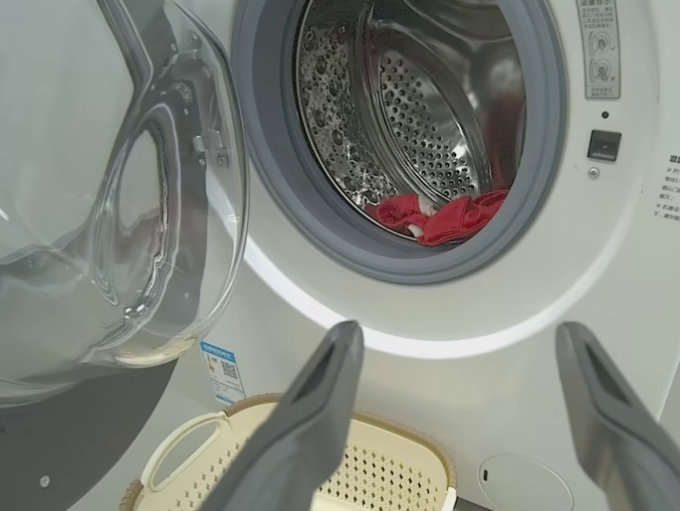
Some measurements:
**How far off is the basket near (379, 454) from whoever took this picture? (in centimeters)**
52.5 cm

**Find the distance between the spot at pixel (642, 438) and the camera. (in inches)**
2.5 in

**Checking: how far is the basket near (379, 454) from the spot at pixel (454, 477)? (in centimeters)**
11.0 cm

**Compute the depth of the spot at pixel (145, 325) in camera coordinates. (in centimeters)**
29.3 cm

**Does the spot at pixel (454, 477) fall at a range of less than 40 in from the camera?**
yes

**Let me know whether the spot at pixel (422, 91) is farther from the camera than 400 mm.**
yes

